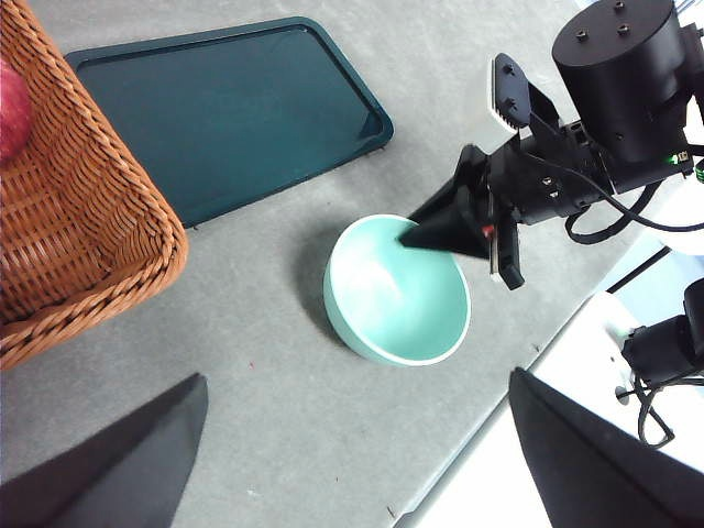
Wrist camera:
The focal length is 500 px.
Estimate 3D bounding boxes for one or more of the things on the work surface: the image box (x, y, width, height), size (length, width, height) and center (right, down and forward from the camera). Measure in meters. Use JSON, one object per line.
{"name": "mint green bowl", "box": [323, 215, 147, 151], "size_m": [0.117, 0.114, 0.051], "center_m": [0.027, 0.029, 0.394]}

